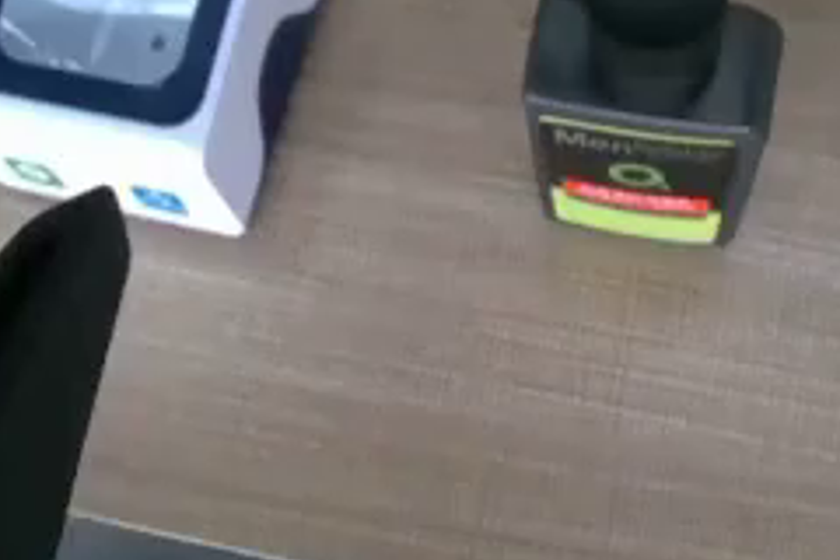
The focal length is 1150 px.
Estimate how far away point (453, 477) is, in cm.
38.2
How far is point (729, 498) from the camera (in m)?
0.37
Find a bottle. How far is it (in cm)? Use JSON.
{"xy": [649, 82], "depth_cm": 29.0}
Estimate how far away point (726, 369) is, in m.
0.39
